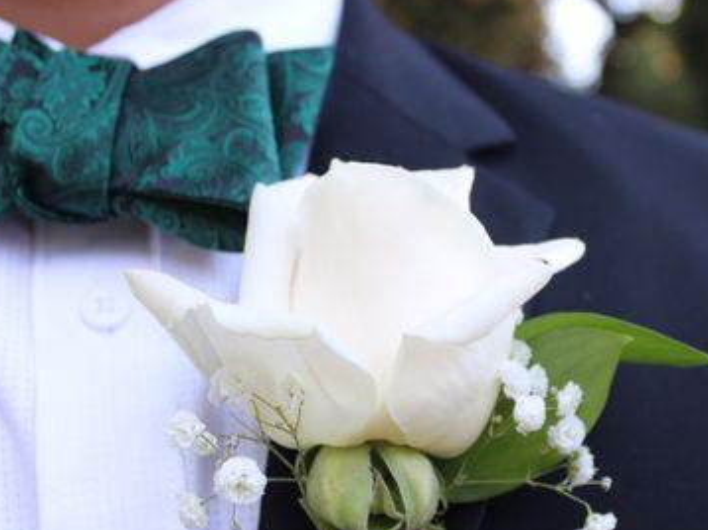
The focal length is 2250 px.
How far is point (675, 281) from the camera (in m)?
0.613
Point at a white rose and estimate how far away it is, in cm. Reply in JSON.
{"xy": [366, 305], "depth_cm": 46.4}
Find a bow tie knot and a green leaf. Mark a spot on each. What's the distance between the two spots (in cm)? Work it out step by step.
Bow tie knot: pixel (64, 133), depth ~ 53.6 cm
Green leaf: pixel (637, 335), depth ~ 49.4 cm
Difference across the image ~ 14.3 cm
Depth difference = 53.6 - 49.4 = 4.2 cm
Distance = sqrt(difference across the image**2 + depth difference**2) = sqrt(14.3**2 + 4.2**2) = 14.9 cm
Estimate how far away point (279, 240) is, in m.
0.471
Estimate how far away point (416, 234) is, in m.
0.466
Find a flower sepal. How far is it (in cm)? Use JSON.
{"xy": [370, 495], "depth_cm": 46.2}
